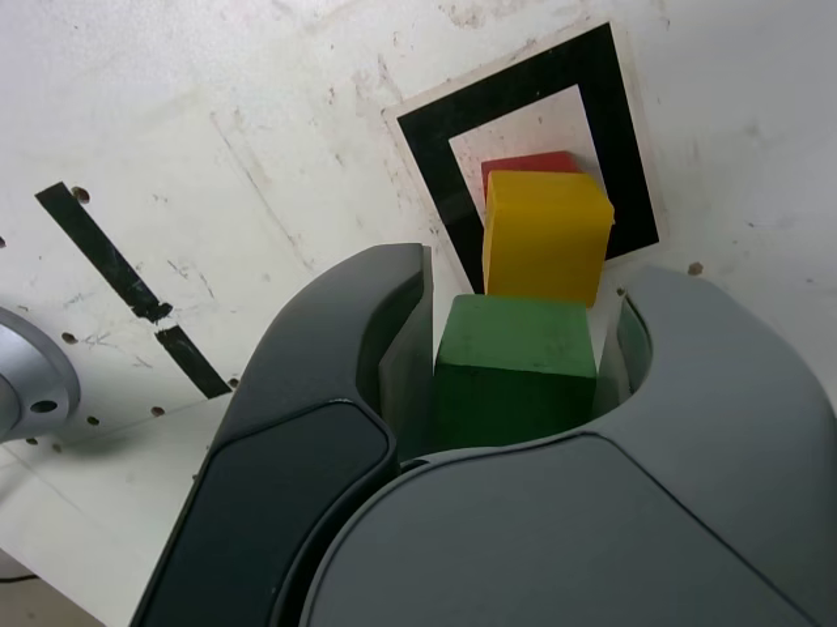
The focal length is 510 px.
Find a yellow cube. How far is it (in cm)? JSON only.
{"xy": [547, 237], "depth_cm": 17.9}
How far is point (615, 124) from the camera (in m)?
0.233
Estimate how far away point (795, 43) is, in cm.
21.1
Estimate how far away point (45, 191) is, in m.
0.267
